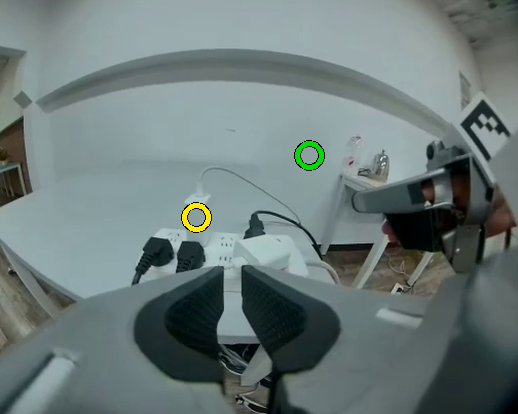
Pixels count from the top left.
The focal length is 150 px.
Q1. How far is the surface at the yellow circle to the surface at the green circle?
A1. Roughly 110.2 cm in a straight line.

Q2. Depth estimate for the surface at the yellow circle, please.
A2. Depth: 19.3 cm.

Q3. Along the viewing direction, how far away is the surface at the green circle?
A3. Estimated at 111.5 cm.

